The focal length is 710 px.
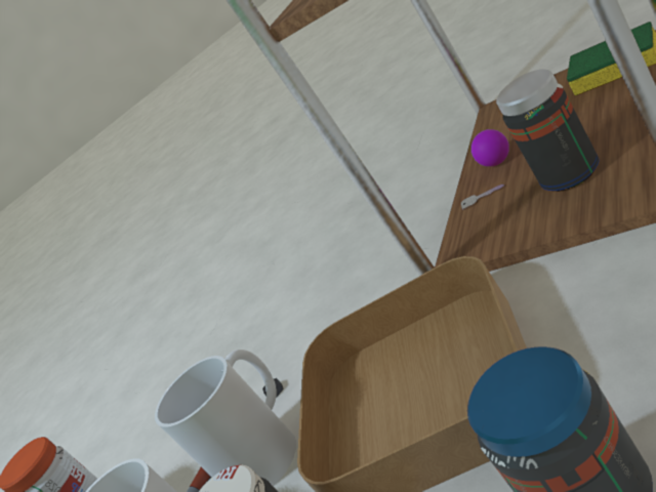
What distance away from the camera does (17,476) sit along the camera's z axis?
0.64 metres

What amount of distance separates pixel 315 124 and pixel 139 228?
1.08 m

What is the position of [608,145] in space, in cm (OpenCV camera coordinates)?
(28.6, -10.3, 72.5)

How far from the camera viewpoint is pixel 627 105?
2.503 feet

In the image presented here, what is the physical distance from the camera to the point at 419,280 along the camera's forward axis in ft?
2.22

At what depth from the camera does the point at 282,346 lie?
2.701 ft

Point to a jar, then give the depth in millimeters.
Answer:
(552, 426), 375 millimeters

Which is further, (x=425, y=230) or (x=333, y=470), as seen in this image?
(x=425, y=230)

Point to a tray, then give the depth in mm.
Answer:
(403, 383), 638 mm

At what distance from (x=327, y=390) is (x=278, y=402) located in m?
0.07

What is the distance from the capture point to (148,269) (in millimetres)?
1353

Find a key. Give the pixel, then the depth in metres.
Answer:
(475, 199), 0.792 metres

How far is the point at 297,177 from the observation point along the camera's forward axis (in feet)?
4.11

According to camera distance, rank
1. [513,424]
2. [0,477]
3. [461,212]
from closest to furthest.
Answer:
1. [513,424]
2. [0,477]
3. [461,212]

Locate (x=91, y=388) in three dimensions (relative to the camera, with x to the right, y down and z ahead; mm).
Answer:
(-353, 213, 1060)

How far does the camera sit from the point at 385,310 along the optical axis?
2.276 ft

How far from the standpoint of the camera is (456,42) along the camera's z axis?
1319 millimetres

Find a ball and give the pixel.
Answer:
(490,148)

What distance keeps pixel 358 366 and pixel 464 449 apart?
20.2 centimetres

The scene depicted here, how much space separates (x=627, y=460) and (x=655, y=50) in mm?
549

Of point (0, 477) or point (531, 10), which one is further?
point (531, 10)
